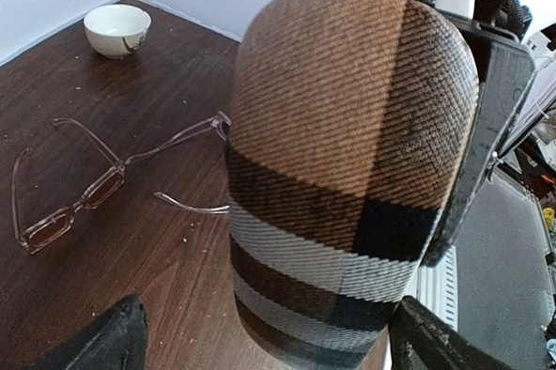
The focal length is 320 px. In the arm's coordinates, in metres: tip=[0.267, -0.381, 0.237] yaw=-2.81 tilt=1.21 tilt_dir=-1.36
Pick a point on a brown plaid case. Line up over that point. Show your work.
Brown plaid case: pixel (356, 87)
Spot straight below the gripper: (262, 321)
Gap right in the image ≈ -0.004 m
Gap up in the image ≈ 0.025 m
Image right, in the arm's axes = (cos(yaw), sin(yaw)) = (cos(-2.81), sin(-2.81)) = (-0.946, -0.326)
Image up, in the arm's axes = (-sin(yaw), cos(yaw)) = (0.326, -0.946)
Move = gap right × image right + gap up × image up = -0.004 × (-0.946, -0.326) + 0.025 × (0.326, -0.946) = (0.012, -0.022) m
Target = tip + move = (0.267, -0.381) + (0.012, -0.022) = (0.279, -0.403) m
Length of the move = √(0.012² + (-0.022)²) = 0.025 m
Already lined up (within 0.02 m)? 0.025 ≥ 0.02, so no
